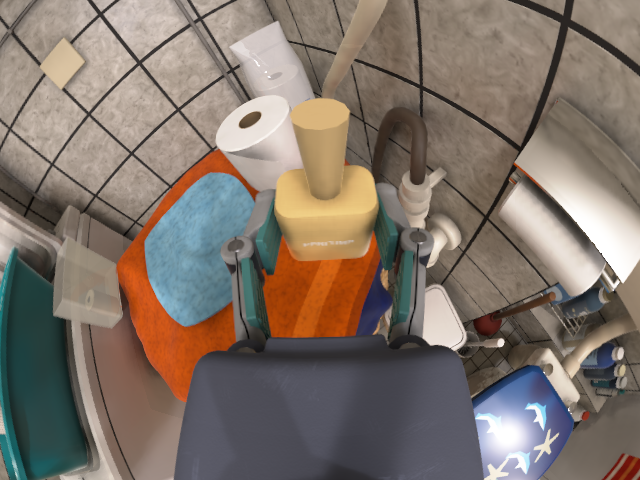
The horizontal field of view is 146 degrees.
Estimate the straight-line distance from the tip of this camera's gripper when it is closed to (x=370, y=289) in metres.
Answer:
0.19

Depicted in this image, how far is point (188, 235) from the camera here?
0.39m

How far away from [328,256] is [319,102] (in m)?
0.09

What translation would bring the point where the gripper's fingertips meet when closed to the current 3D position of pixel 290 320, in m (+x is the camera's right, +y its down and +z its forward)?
(-0.039, 0.110, 0.155)

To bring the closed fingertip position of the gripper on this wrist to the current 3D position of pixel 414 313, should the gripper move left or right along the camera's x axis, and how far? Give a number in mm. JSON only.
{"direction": "right", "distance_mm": 28}

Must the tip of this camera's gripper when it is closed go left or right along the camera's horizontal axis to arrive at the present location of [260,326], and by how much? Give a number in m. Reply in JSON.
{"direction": "left", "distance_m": 0.025}

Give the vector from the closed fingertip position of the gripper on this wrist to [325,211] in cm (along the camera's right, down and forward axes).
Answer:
(-0.1, 0.0, -2.0)

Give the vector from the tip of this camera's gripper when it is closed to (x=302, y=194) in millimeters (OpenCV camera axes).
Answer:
(-12, -9, -15)

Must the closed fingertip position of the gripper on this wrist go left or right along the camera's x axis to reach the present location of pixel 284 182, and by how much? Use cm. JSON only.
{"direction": "left", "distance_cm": 2.2}

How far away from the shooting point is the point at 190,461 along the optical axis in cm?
3.4

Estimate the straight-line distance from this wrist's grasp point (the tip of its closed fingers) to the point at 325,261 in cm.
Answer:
17.8

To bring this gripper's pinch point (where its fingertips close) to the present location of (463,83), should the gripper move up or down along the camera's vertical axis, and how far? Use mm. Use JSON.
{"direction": "up", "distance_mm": 158}

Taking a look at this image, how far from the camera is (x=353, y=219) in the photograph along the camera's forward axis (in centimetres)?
11.7

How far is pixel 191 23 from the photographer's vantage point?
31.8 cm

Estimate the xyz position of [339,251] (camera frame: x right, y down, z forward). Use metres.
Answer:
(0.012, 0.007, 0.148)

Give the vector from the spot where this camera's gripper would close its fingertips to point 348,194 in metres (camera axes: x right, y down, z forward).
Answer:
(0.010, -0.009, -0.017)

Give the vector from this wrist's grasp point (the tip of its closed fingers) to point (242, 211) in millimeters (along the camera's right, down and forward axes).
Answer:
(-125, -32, 242)

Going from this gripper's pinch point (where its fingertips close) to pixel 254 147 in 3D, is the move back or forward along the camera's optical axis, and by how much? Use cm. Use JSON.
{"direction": "forward", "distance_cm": 16.2}

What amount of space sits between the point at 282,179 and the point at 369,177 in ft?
0.15
